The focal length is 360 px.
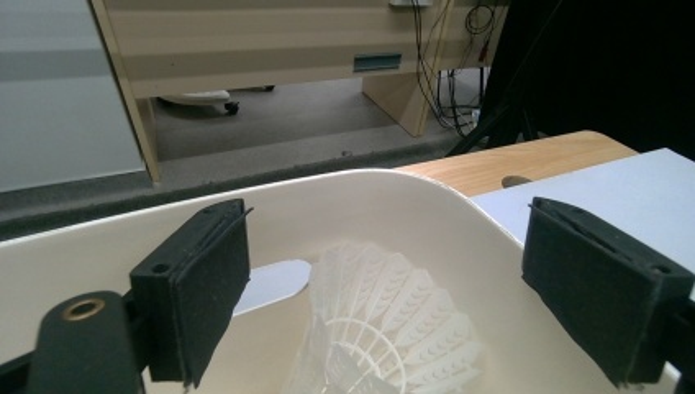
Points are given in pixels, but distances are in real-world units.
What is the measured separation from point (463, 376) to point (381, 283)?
4.6cm

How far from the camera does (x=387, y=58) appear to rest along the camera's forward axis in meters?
1.434

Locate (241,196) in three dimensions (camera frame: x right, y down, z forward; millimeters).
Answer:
(-33, 0, 109)

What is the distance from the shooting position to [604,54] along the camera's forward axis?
1157 millimetres

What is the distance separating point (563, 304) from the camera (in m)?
0.080

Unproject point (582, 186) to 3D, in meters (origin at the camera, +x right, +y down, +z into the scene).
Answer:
(0.271, -0.012, 0.409)

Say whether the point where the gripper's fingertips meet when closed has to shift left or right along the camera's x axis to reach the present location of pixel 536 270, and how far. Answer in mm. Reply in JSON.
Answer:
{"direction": "right", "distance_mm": 37}

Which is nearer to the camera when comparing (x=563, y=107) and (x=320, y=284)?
(x=320, y=284)

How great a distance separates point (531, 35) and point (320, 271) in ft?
4.570

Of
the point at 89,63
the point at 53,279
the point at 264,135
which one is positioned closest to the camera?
the point at 53,279

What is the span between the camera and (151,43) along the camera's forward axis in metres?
1.071

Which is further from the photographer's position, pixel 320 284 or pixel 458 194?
pixel 320 284

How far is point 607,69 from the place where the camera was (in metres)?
1.166

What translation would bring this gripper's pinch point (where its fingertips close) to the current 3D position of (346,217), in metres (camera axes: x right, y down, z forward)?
(-0.010, 0.001, 0.028)

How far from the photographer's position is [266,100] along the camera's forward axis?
1881 millimetres

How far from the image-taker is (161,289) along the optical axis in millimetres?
60

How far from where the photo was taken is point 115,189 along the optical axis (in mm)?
1239

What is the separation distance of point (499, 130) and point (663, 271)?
1.550m

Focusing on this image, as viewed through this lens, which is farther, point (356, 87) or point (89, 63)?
point (356, 87)

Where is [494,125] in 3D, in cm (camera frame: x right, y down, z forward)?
(59.9, -29.2, 145.5)

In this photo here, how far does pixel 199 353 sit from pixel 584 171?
489mm

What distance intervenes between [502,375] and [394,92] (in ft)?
5.873

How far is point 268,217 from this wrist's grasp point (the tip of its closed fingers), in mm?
40

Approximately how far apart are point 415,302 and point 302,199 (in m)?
0.064

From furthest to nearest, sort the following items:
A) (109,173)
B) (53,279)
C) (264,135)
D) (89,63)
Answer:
(264,135) → (109,173) → (89,63) → (53,279)

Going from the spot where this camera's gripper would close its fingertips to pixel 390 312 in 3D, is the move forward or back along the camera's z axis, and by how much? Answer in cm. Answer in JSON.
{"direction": "forward", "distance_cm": 3.6}

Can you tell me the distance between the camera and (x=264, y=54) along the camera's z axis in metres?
1.232
